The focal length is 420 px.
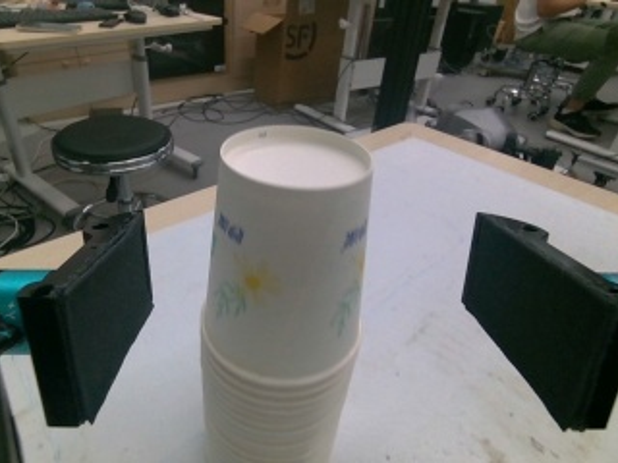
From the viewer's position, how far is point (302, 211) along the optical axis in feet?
0.42

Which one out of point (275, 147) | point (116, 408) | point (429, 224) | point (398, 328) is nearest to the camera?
point (275, 147)

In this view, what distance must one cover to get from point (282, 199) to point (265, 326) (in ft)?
0.17

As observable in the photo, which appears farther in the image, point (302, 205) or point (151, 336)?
point (151, 336)

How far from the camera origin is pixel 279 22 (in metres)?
2.34

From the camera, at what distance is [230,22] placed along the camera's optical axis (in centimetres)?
259.6

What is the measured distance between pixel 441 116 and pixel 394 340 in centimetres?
206.1

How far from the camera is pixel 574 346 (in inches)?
2.96

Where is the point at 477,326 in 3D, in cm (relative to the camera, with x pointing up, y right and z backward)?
(-7.7, 13.5, -35.0)

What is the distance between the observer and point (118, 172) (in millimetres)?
1018

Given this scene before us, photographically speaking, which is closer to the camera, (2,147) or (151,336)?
(151,336)

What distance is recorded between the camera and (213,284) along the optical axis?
0.16 metres

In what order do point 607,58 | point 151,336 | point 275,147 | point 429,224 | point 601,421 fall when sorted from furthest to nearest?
point 607,58
point 429,224
point 151,336
point 275,147
point 601,421

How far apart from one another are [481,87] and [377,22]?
1.40 meters

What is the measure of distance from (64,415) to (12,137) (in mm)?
1798

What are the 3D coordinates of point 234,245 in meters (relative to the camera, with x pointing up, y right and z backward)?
(-0.005, -0.025, -0.141)

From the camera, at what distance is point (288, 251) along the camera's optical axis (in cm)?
13.5

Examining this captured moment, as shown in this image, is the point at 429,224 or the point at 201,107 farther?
the point at 201,107

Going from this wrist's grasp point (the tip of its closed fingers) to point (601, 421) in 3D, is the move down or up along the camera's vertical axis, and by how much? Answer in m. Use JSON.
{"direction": "down", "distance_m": 0.024}

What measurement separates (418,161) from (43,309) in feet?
1.95

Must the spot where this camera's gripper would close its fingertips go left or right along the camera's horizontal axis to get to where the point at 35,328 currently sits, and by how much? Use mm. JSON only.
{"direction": "left", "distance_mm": 43}

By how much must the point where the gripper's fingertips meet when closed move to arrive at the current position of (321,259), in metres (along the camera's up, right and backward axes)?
(-0.002, 0.005, -0.025)

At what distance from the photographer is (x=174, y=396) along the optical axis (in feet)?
0.87

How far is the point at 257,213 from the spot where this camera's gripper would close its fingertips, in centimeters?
2.7

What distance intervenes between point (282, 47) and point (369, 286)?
2.32m

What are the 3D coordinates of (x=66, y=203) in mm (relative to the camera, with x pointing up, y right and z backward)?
(102, -880, -1446)

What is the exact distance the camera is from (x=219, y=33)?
2.62 meters
